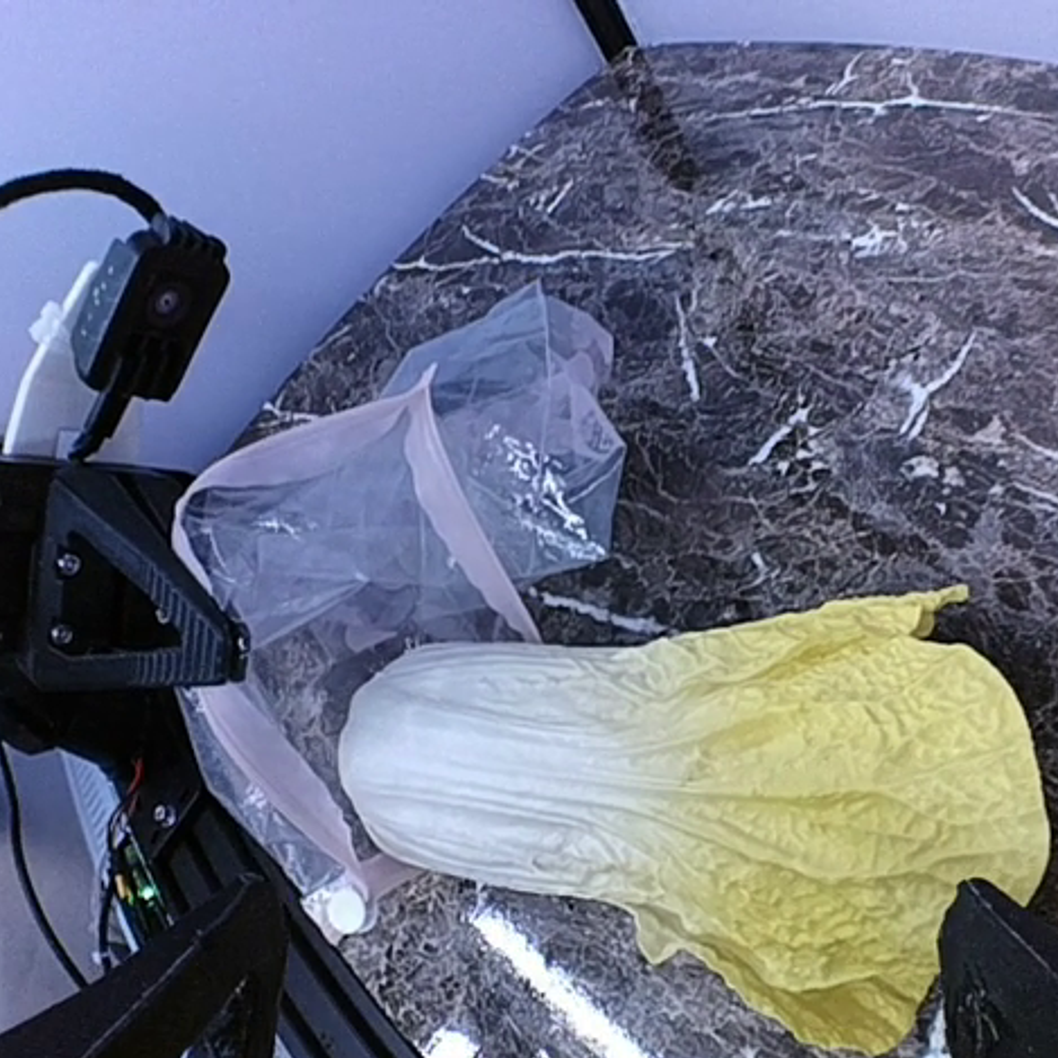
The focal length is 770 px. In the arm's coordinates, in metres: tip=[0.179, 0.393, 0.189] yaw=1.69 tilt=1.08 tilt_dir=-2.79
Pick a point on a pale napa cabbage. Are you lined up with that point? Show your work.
Pale napa cabbage: pixel (783, 788)
Going straight down, the gripper lands at: (777, 956)
Error right in the image ≈ 0.008 m
Error up in the image ≈ 0.040 m
Image right, in the arm's axes = (cos(yaw), sin(yaw)) = (cos(1.69), sin(1.69)) = (-0.119, 0.993)
Image up, in the arm's axes = (-sin(yaw), cos(yaw)) = (-0.993, -0.119)
Move = error right · image right + error up · image up = 0.008 · (-0.119, 0.993) + 0.040 · (-0.993, -0.119) = (-0.041, 0.003) m
Goal = tip + move = (0.179, 0.393) + (-0.041, 0.003) = (0.138, 0.396) m
Length of the move = √((-0.041)² + 0.003²) = 0.041 m
Lined up (within 0.02 m)? 0.041 ≥ 0.02, so no
